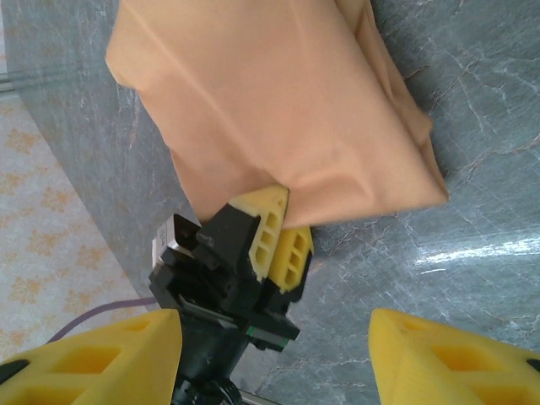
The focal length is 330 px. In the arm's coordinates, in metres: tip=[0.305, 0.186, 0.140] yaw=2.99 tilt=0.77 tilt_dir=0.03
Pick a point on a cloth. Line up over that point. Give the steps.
Cloth: pixel (283, 92)
Where the gripper would land: (424, 187)
Offset right in the image ≈ -0.082 m
Offset up in the image ≈ 0.031 m
Image right, in the arm's axes = (cos(yaw), sin(yaw)) = (cos(2.99), sin(2.99)) = (-0.989, 0.151)
Image up, in the arm's axes = (-sin(yaw), cos(yaw)) = (-0.151, -0.989)
Move = offset right × image right + offset up × image up = -0.082 × (-0.989, 0.151) + 0.031 × (-0.151, -0.989) = (0.076, -0.043) m
Target = tip + move = (0.305, 0.186) + (0.076, -0.043) = (0.381, 0.143) m
Distance to move = √(0.076² + (-0.043)²) = 0.087 m
Already lined up (within 0.02 m)? 0.087 ≥ 0.02, so no
